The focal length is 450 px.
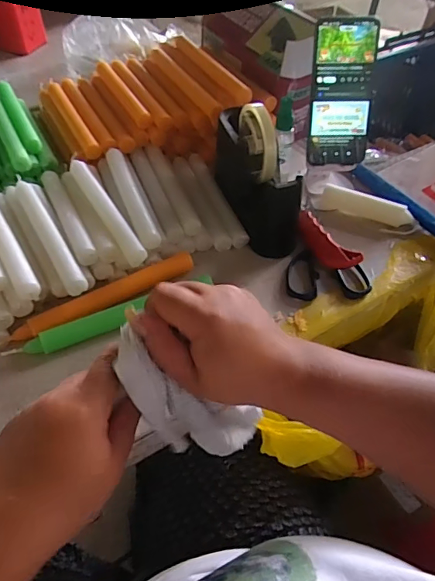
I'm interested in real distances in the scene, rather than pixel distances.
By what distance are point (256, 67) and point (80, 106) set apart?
0.897 ft

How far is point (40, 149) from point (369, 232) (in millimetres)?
462

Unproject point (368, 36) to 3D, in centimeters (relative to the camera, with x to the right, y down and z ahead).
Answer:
(17.5, -29.5, 52.6)

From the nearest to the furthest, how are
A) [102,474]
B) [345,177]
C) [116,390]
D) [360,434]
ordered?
[102,474] → [116,390] → [360,434] → [345,177]

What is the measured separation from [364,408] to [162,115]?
19.29 inches

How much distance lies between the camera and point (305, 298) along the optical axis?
51.5 centimetres

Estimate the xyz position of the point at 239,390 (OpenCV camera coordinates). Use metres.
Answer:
(0.014, 0.063, 0.284)

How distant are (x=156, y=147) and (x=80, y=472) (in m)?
0.51

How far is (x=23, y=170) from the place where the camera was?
23.51 inches

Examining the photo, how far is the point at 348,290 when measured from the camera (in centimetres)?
52.1

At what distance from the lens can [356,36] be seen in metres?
0.53

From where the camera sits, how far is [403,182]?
2.268ft

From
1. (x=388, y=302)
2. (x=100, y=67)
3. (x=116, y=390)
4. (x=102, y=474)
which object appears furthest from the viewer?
(x=100, y=67)

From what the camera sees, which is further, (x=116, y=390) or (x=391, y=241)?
(x=391, y=241)

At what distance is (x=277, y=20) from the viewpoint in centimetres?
68.7

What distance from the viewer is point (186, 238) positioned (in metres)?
0.55

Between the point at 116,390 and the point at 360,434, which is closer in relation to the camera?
the point at 116,390

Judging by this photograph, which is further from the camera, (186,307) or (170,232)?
(170,232)

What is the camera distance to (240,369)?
0.28m

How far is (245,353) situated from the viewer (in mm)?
280

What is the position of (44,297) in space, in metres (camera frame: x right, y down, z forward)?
(-0.187, 0.007, 0.488)

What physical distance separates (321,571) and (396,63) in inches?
38.63

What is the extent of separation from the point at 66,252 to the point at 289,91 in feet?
1.32
